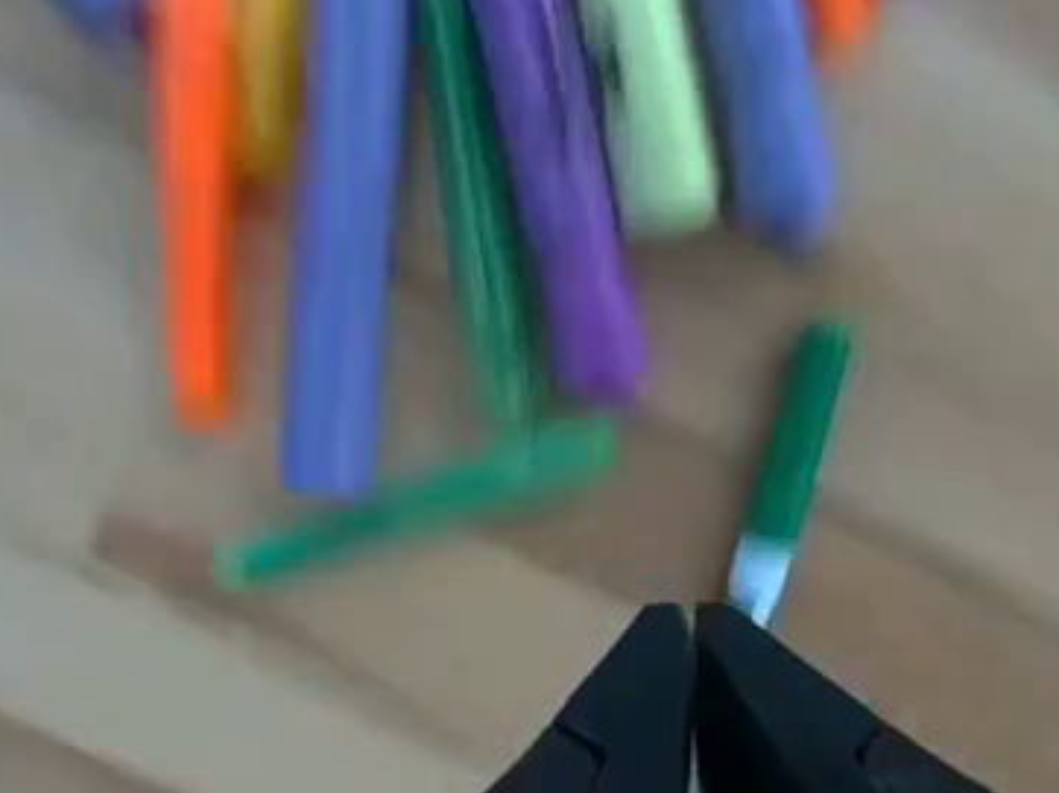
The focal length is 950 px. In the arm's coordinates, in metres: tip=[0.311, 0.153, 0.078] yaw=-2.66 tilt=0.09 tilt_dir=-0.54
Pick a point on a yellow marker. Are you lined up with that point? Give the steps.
Yellow marker: at (267, 71)
Spot straight below the gripper: (677, 445)
Offset right in the picture ≈ -0.074 m
Offset up in the picture ≈ 0.070 m
Picture right, in the arm's axes = (cos(yaw), sin(yaw)) = (cos(-2.66), sin(-2.66)) = (-0.886, -0.463)
Picture up, in the arm's axes = (-sin(yaw), cos(yaw)) = (0.463, -0.886)
Move = offset right × picture right + offset up × picture up = -0.074 × (-0.886, -0.463) + 0.070 × (0.463, -0.886) = (0.098, -0.028) m
Target = tip + move = (0.311, 0.153) + (0.098, -0.028) = (0.409, 0.125) m
Distance to move = √(0.098² + (-0.028)²) = 0.102 m
Lined up (within 0.02 m)? 0.102 ≥ 0.02, so no
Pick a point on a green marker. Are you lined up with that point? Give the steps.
Green marker: at (551, 460)
Spot straight below the gripper: (677, 445)
Offset right in the picture ≈ -0.025 m
Offset up in the picture ≈ 0.000 m
Picture right, in the arm's axes = (cos(yaw), sin(yaw)) = (cos(-2.66), sin(-2.66)) = (-0.886, -0.463)
Picture up, in the arm's axes = (-sin(yaw), cos(yaw)) = (0.463, -0.886)
Move = offset right × picture right + offset up × picture up = -0.025 × (-0.886, -0.463) + 0.000 × (0.463, -0.886) = (0.022, 0.012) m
Target = tip + move = (0.311, 0.153) + (0.022, 0.012) = (0.333, 0.165) m
Distance to move = √(0.022² + 0.012²) = 0.025 m
Lined up (within 0.02 m)? 0.025 ≥ 0.02, so no
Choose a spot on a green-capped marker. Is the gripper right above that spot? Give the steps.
Green-capped marker: at (487, 258)
Spot straight below the gripper: (677, 445)
Offset right in the picture ≈ -0.036 m
Offset up in the picture ≈ 0.038 m
Picture right, in the arm's axes = (cos(yaw), sin(yaw)) = (cos(-2.66), sin(-2.66)) = (-0.886, -0.463)
Picture up, in the arm's axes = (-sin(yaw), cos(yaw)) = (0.463, -0.886)
Move = offset right × picture right + offset up × picture up = -0.036 × (-0.886, -0.463) + 0.038 × (0.463, -0.886) = (0.049, -0.017) m
Target = tip + move = (0.311, 0.153) + (0.049, -0.017) = (0.360, 0.136) m
Distance to move = √(0.049² + (-0.017)²) = 0.052 m
Lined up (within 0.02 m)? 0.052 ≥ 0.02, so no
